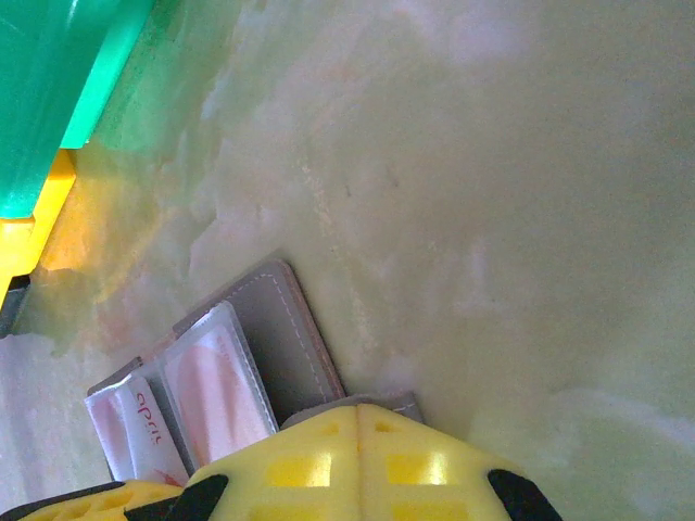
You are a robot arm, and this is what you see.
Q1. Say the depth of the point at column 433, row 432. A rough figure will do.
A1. 8 cm.

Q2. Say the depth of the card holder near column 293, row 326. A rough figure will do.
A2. 11 cm.

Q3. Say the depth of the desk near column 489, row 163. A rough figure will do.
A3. 7 cm.

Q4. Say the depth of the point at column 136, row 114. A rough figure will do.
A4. 14 cm.

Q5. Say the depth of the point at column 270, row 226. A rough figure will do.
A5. 11 cm.

